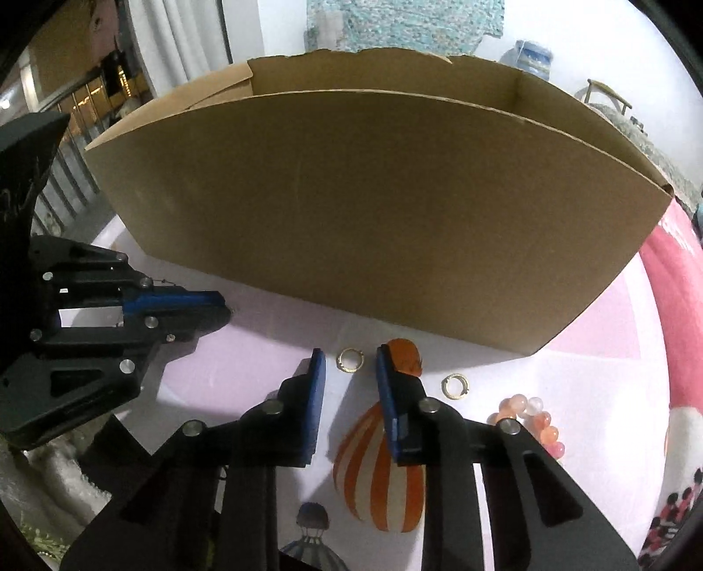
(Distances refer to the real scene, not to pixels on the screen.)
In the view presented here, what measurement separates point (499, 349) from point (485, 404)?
3.2 centimetres

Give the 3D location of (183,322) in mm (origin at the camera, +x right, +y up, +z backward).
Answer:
(-82, -16, -116)

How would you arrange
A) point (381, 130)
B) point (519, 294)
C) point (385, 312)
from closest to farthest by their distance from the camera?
point (381, 130) < point (519, 294) < point (385, 312)

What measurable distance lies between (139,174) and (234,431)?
0.12 m

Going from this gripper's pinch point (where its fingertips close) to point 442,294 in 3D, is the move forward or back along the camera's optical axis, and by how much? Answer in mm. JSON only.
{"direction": "back", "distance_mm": 26}

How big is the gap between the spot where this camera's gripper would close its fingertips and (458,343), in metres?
0.06

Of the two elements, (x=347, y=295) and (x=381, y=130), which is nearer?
(x=381, y=130)

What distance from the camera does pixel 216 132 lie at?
67 millimetres

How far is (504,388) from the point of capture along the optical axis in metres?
0.11

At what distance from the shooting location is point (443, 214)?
0.07 metres

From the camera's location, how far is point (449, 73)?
0.576ft

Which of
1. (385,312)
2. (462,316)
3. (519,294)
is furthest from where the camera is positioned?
(385,312)

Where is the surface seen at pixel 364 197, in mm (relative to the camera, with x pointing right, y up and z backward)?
(5, 27, -75)

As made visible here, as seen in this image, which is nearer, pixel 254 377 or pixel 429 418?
pixel 429 418

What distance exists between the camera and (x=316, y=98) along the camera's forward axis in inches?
2.04

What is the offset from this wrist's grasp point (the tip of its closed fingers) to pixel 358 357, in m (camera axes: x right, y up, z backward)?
(0.004, 0.003, -0.002)

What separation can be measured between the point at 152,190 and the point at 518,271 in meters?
0.17

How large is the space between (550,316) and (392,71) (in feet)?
0.81

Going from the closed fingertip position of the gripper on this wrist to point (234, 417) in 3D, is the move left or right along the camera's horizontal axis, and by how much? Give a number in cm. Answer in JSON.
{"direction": "left", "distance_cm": 5.8}

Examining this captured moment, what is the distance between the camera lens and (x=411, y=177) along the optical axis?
0.212ft

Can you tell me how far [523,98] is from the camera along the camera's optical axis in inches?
5.98

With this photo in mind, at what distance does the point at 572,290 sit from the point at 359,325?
0.339ft

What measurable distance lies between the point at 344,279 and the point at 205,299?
0.257ft

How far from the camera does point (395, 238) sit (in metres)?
0.09

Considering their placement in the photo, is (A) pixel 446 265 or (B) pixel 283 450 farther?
(A) pixel 446 265

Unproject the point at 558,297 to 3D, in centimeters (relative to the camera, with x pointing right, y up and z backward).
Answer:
(8.0, -0.3, -7.9)

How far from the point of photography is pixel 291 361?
13.1cm
